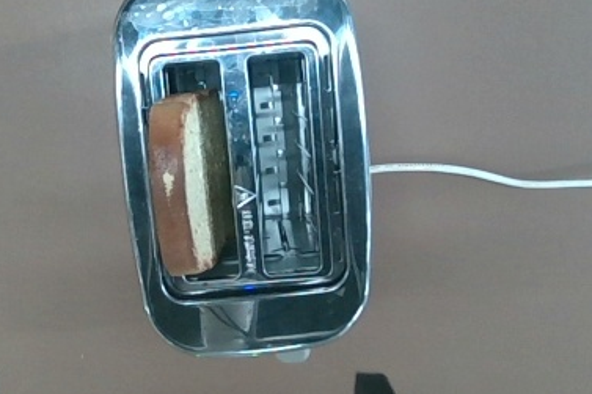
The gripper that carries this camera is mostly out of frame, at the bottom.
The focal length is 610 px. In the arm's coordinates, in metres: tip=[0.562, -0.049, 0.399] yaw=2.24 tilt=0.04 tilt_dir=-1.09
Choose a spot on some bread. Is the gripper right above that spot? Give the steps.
Bread: at (189, 151)
Where the gripper would land: (216, 226)
Error right in the image ≈ -0.013 m
Error up in the image ≈ 0.048 m
Image right, in the arm's axes = (cos(yaw), sin(yaw)) = (cos(2.24), sin(2.24)) = (-0.620, 0.784)
Image up, in the arm's axes = (-sin(yaw), cos(yaw)) = (-0.784, -0.620)
Move = error right × image right + error up × image up = -0.013 × (-0.620, 0.784) + 0.048 × (-0.784, -0.620) = (-0.030, -0.040) m
Target = tip + move = (0.562, -0.049) + (-0.030, -0.040) = (0.532, -0.089) m
Length of the move = √((-0.030)² + (-0.040)²) = 0.050 m
Lined up (within 0.02 m)? 0.050 ≥ 0.02, so no
